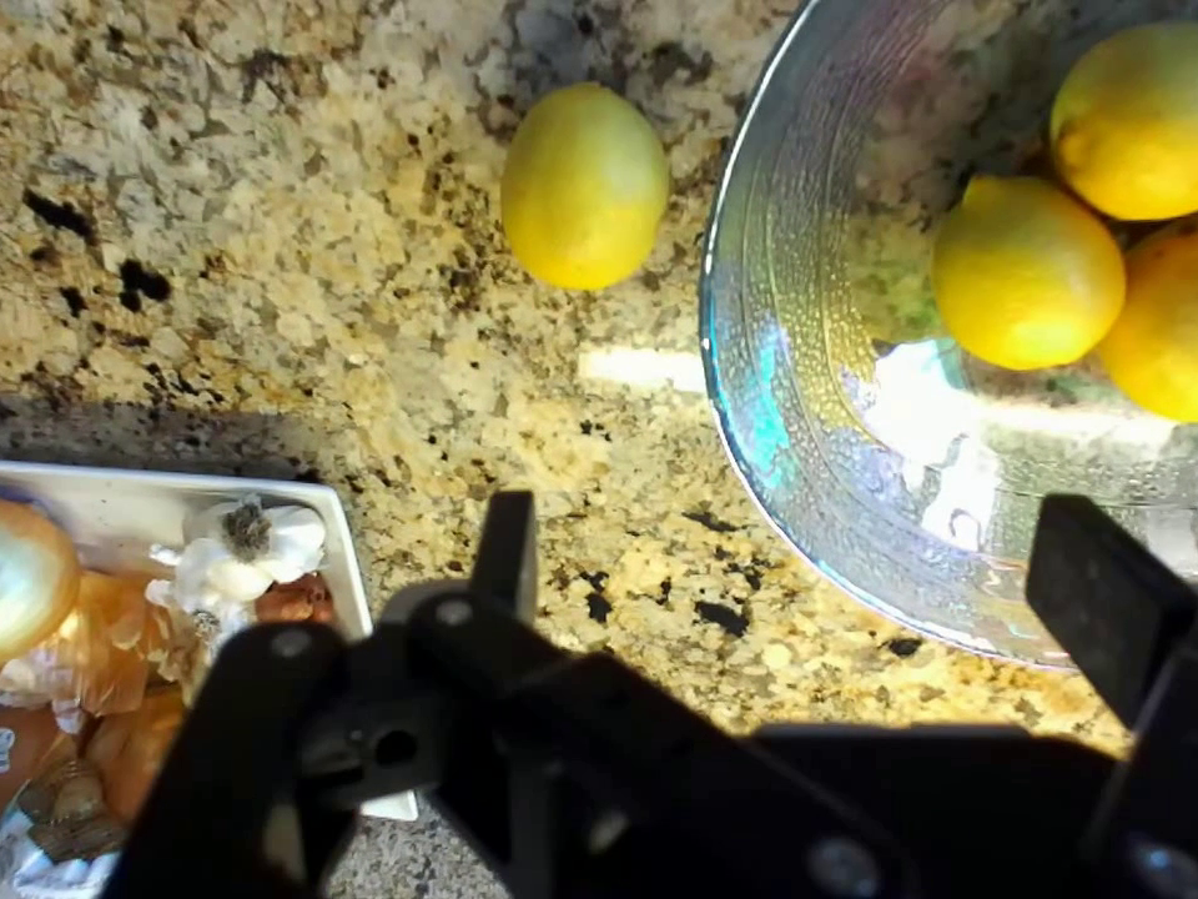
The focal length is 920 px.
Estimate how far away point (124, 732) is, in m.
0.520
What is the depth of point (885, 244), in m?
0.346
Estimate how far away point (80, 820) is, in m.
0.491
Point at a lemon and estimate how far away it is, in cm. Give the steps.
Location: (587, 160)
Edge pixels: (555, 285), (612, 91)
Size in the image = √((612 − 555)² + (285 − 91)²) = 202 px
True size ≈ 6.7 cm
Depth = focal length × true size / size in the image = 920 × 6.7 / 202 = 30.5 cm
